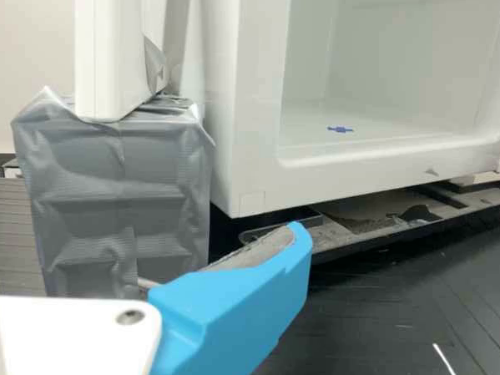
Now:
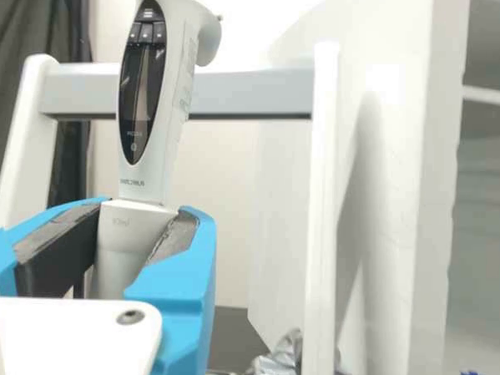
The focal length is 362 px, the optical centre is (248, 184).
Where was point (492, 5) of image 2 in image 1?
out of view
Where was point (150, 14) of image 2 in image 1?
out of view
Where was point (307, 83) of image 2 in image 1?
out of view
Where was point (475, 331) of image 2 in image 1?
[353, 109]
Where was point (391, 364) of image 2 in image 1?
[222, 54]
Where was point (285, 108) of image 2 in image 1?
out of view
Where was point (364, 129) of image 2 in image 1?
out of view
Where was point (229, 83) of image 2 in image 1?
out of view
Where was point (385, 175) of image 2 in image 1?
out of view
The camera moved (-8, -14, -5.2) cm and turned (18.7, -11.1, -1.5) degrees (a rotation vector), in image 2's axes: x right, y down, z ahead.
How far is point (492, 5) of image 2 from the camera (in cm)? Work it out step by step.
Same point in image 1: out of view, so can't triangulate
Estimated depth ≈ 31.4 cm
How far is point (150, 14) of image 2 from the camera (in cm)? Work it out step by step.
Same point in image 1: out of view, so can't triangulate
Estimated depth ≈ 12.1 cm
